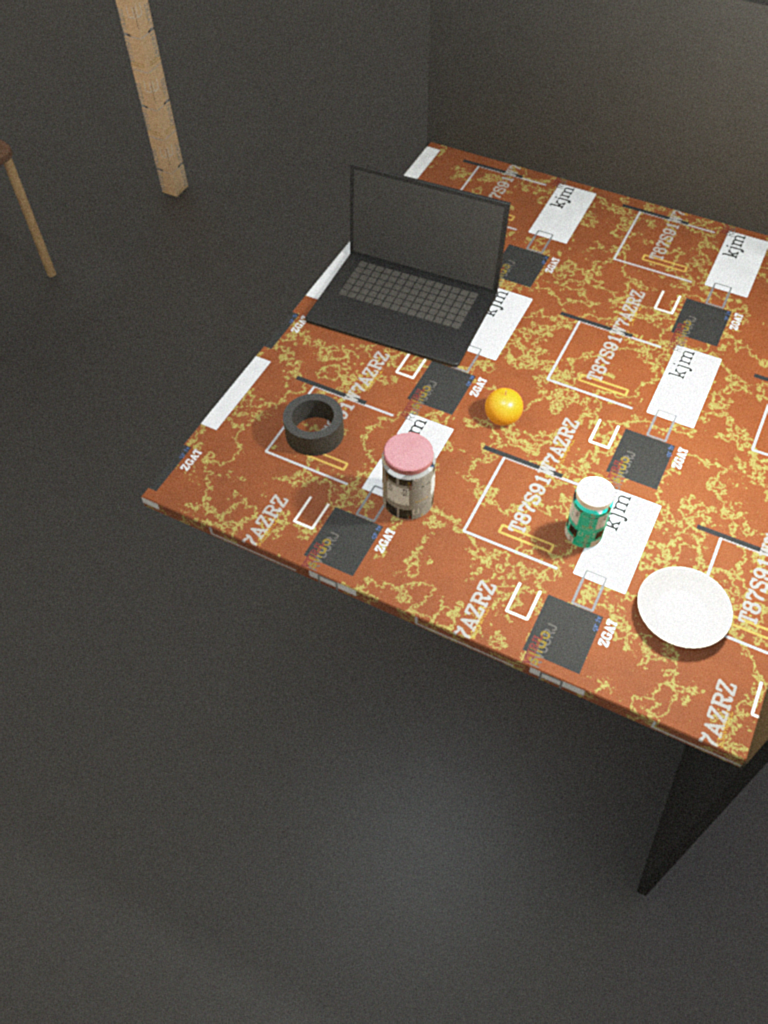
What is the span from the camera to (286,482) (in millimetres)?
1614

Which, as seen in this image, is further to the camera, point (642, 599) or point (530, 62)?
point (530, 62)

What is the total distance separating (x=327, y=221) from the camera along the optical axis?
3.199 m

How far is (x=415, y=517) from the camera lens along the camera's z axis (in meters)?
1.555

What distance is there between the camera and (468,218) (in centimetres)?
177.6

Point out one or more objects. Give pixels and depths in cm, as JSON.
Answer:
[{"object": "plate", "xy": [685, 607], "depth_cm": 145.3}]

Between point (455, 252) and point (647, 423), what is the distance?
52.0 centimetres

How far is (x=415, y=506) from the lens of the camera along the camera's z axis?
5.015ft

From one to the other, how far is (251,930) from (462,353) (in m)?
1.238

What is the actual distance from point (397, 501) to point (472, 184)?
0.955m

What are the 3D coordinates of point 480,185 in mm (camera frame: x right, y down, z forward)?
(221, -748, 2103)

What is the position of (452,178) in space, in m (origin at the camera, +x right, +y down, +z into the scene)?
(0.158, -0.771, 2.120)

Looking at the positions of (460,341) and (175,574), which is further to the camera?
(175,574)

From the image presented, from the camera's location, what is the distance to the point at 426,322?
1826mm

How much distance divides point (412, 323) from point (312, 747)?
38.45 inches

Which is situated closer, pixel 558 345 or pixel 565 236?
pixel 558 345

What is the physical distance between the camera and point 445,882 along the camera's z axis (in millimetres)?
1920

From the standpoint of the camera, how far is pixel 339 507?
1581 mm
